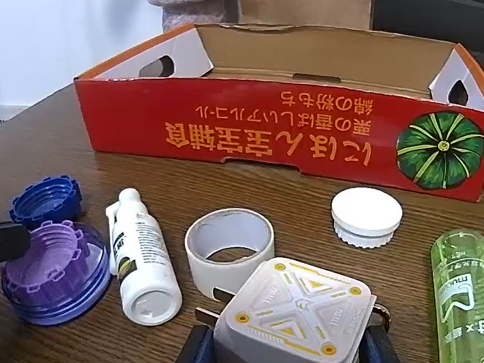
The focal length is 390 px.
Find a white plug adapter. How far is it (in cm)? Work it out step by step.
Location: (288, 335)
Edges: (223, 311), (355, 356)
Size in pixels = √((355 - 223)² + (356 - 311)²) = 139 px
True size ≈ 4.0 cm
Depth = focal length × true size / size in pixels = 390 × 4.0 / 139 = 11.2 cm
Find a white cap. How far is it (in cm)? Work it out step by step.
Location: (365, 216)
Edges: (333, 217), (401, 217)
Size in pixels = 401 - 333 = 68 px
True size ≈ 4.0 cm
Depth = focal length × true size / size in pixels = 390 × 4.0 / 68 = 22.9 cm
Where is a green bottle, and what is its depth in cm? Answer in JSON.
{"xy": [474, 335], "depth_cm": 13.5}
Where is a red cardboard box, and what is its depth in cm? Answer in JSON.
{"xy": [326, 102], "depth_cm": 23.0}
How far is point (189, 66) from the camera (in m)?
0.415
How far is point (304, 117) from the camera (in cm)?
24.1
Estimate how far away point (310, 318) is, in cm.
11.3
